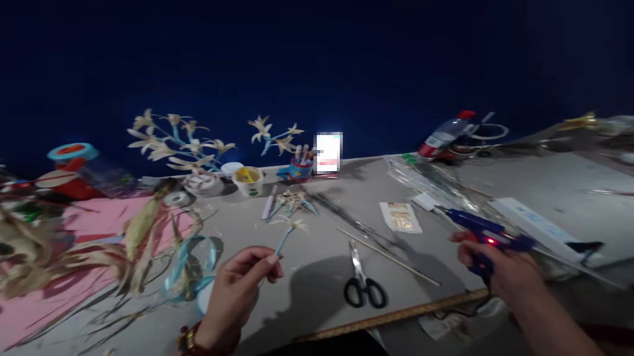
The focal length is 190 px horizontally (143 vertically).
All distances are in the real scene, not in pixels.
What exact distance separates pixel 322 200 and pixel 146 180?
483mm

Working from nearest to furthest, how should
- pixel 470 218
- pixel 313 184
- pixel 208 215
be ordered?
pixel 470 218
pixel 208 215
pixel 313 184

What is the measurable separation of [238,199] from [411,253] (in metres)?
0.434

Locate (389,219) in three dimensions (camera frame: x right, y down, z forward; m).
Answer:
(0.174, 0.135, 0.499)

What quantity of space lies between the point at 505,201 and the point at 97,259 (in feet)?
3.167

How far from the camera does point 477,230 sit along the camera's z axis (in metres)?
0.344

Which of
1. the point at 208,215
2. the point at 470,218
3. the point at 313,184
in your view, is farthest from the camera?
the point at 313,184

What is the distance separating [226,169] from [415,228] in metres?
0.512

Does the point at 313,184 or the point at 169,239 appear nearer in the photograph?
the point at 169,239

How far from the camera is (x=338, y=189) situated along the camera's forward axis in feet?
1.816

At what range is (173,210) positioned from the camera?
0.415 meters

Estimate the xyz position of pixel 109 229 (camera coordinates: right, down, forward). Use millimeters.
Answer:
(-448, 151, 349)

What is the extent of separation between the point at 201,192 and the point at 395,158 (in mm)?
627

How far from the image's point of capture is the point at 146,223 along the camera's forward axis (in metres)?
0.363

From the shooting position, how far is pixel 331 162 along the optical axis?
551 millimetres

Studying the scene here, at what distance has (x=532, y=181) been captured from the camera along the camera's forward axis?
701mm

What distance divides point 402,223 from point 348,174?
0.730ft

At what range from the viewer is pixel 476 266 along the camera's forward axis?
347 mm

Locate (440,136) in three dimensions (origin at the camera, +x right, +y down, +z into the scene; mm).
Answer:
(367, -168, 628)

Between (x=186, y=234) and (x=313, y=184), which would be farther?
(x=313, y=184)

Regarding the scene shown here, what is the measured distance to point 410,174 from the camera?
0.632m

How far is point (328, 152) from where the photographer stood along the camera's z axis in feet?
1.805
